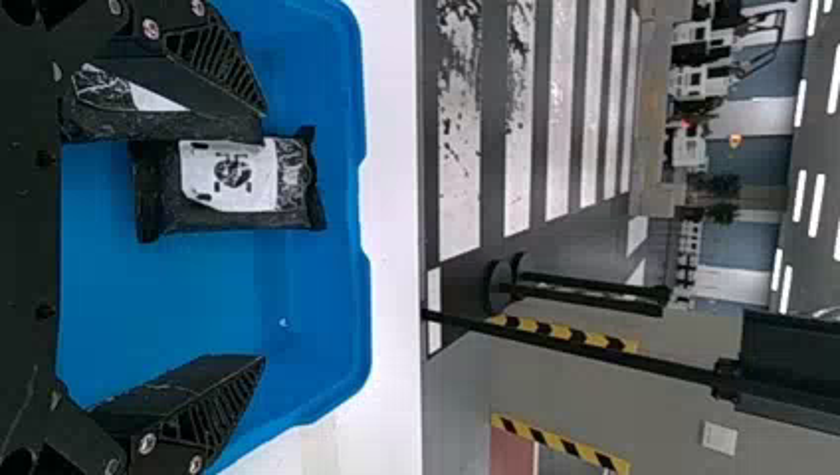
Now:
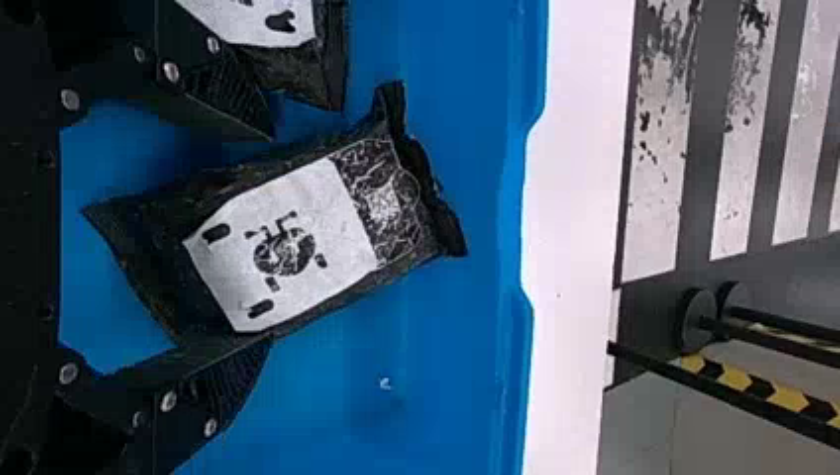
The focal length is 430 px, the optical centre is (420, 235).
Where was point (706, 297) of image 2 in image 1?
[504, 267]
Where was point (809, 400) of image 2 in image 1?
[572, 332]
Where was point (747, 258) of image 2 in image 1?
[530, 232]
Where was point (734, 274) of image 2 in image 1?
[522, 246]
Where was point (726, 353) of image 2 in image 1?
[521, 308]
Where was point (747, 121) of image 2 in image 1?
[521, 125]
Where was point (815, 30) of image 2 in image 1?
[557, 58]
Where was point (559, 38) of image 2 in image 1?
[371, 98]
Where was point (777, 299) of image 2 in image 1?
[553, 263]
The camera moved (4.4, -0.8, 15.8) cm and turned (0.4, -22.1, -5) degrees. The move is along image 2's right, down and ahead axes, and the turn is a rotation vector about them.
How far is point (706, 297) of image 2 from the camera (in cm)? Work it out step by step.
In image 1: (504, 267)
Lens distortion: small
Corrected for the turn = (504, 267) rotated by (-0.4, 22.1, 5) degrees = (697, 292)
Parallax in x = 697 - 706 = -9 px, too small to triangulate
Estimated depth ≈ 205.6 cm
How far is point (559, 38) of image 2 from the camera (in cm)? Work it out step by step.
In image 1: (371, 98)
Lens distortion: small
Corrected for the turn = (371, 98) rotated by (-0.4, 22.1, 5) degrees = (553, 100)
Parallax in y = 100 - 38 = 62 px
Pixels from centre = 100 - 235 = -135 px
Depth = (focal length * move down - pixels from centre * move ahead) / parallax = (430 * (-0.8) - (-135) * 15.8) / 62 = (-344 - (-2133)) / 62 = 1789 / 62 = 28.9 cm
